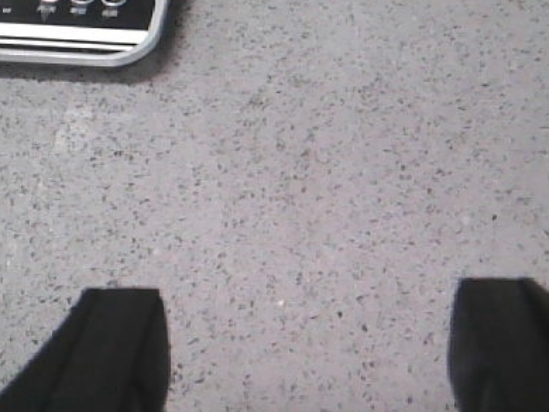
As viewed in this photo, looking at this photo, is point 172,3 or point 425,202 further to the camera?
point 172,3

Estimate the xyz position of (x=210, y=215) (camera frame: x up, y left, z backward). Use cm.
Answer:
(-0.4, 2.6, -28.3)

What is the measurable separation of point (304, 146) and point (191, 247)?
0.216 ft

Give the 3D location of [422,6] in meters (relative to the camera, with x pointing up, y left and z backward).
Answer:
(0.100, -0.074, -0.339)

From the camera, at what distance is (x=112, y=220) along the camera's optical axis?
11.14 inches

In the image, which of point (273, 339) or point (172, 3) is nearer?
point (273, 339)

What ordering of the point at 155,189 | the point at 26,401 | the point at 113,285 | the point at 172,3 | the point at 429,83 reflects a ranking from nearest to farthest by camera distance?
the point at 26,401, the point at 113,285, the point at 155,189, the point at 429,83, the point at 172,3

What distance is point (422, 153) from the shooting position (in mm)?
295

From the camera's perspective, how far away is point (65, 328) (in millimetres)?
96

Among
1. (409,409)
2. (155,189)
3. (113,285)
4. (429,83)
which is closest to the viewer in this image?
(409,409)

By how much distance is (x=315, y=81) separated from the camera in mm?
316

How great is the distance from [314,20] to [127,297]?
25.8cm

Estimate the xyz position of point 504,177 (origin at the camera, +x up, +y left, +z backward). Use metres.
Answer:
(0.012, -0.096, -0.287)

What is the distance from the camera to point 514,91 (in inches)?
12.21

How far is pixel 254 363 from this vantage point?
25.3 centimetres

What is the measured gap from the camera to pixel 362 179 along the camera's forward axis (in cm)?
28.9

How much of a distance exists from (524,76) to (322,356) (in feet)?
0.528

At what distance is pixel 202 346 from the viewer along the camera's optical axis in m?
0.257

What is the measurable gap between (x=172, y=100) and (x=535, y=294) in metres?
0.237

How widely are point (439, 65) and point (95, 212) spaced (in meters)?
0.168

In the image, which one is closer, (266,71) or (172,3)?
(266,71)

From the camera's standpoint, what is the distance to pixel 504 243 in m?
0.272

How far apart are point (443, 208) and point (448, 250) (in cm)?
1.9
